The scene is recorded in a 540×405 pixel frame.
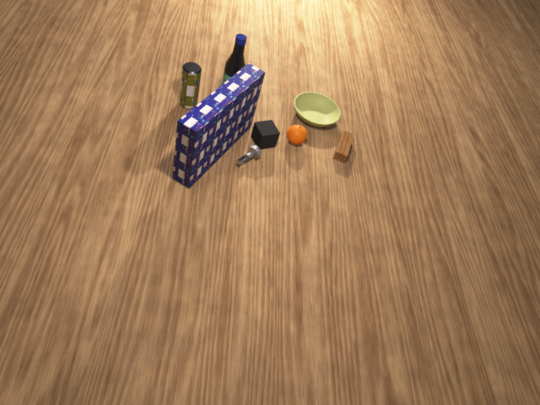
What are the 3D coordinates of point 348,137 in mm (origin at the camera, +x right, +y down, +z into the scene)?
(246, -204, 1352)

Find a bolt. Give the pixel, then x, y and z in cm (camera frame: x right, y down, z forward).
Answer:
[251, 153], at (-5.1, -13.6, 121.8)

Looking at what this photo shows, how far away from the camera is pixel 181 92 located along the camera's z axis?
1.268m

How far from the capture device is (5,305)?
2.782 feet

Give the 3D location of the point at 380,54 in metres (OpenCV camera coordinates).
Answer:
(0.448, -0.602, 1.767)

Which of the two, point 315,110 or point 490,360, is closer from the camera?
point 490,360

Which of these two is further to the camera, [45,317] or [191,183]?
[191,183]

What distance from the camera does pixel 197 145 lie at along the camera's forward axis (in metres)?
1.017

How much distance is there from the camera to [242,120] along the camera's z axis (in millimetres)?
1212

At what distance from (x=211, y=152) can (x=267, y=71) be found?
20.86 inches

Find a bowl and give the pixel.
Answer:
(316,109)

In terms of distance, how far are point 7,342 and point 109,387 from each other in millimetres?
210

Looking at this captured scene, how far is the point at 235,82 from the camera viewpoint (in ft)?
3.637

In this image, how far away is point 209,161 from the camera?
1.153m

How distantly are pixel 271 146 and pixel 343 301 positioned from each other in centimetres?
50.4

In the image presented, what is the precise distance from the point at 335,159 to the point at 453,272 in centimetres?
46.0

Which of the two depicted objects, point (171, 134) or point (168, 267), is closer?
point (168, 267)

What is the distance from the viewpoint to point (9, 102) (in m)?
1.162

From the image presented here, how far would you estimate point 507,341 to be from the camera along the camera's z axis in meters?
1.068
